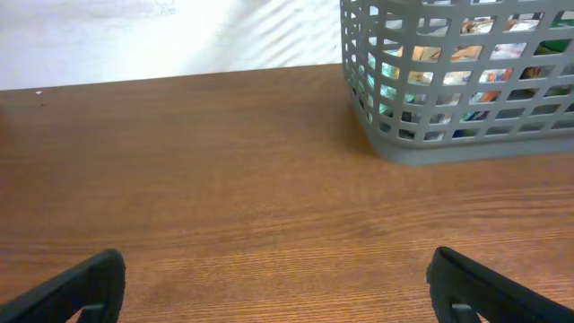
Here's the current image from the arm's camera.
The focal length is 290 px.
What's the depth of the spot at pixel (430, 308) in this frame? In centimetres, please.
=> approximately 8.6 centimetres
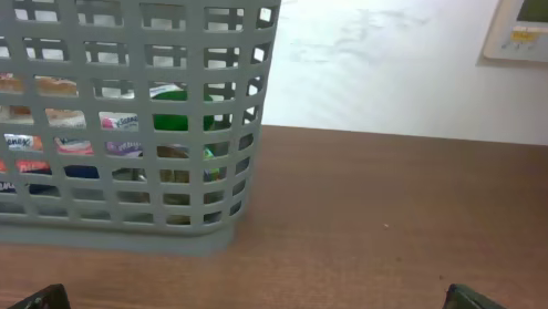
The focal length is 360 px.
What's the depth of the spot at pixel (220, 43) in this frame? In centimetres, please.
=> approximately 22.4 centimetres
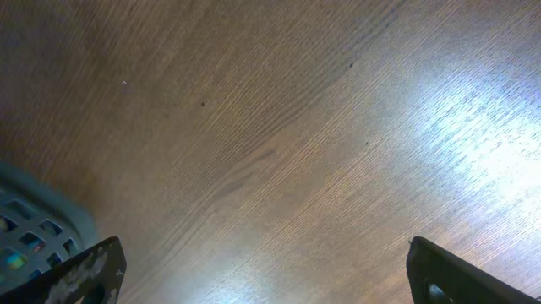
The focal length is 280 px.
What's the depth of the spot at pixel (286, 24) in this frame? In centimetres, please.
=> approximately 24.5 centimetres
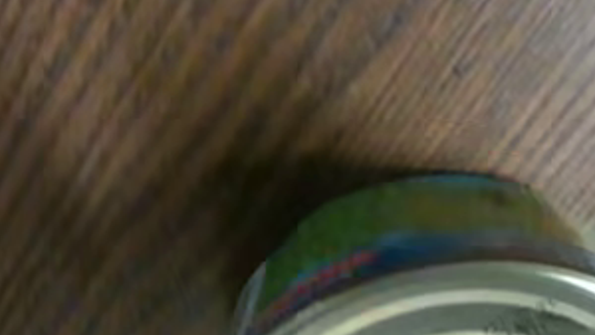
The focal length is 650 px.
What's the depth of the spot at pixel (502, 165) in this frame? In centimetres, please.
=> approximately 10.0 centimetres
